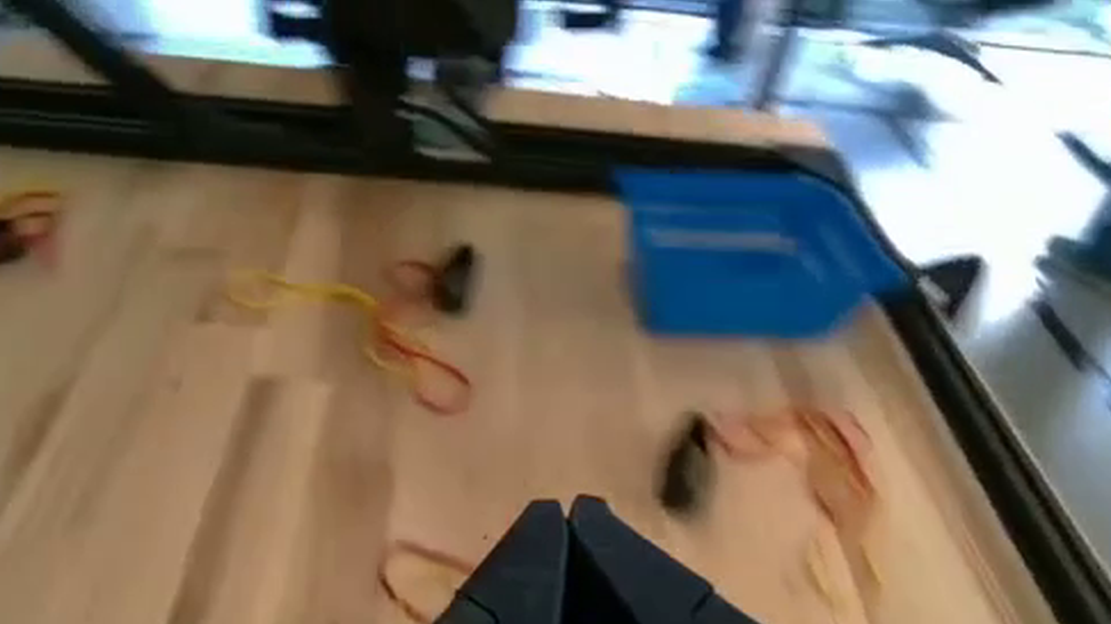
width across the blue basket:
15.8cm.
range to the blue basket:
52.8cm.
